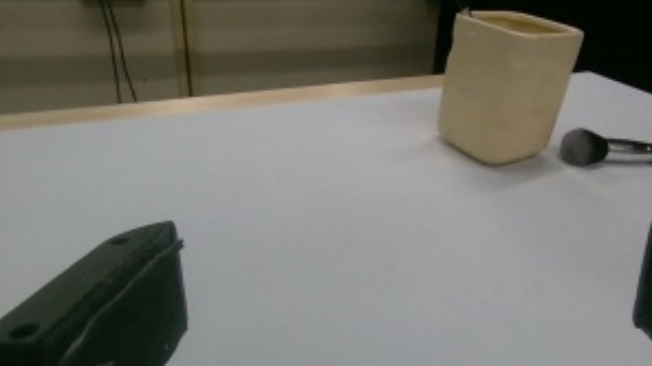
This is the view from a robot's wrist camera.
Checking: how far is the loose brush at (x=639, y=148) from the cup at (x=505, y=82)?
16.3 centimeters
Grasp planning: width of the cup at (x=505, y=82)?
9.7 centimeters
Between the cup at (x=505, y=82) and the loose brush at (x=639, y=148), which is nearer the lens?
The cup
